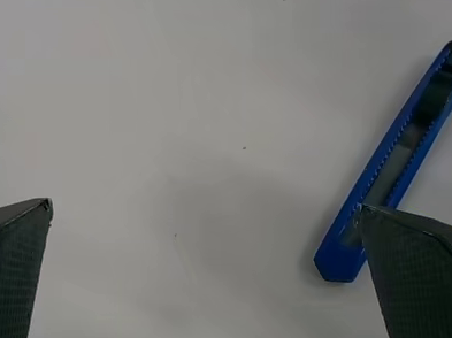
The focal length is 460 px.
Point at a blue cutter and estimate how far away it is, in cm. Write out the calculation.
Position in the image: (385, 178)
Opposite edges: (377, 148), (416, 172)
Size in the image = √((416 − 377)² + (172 − 148)²) = 46 px
Physical size ≈ 1.6 cm
Depth = focal length × physical size / size in the image = 460 × 1.6 / 46 = 16.0 cm
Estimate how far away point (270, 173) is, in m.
0.169
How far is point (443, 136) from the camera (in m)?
0.163
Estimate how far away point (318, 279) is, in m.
0.141
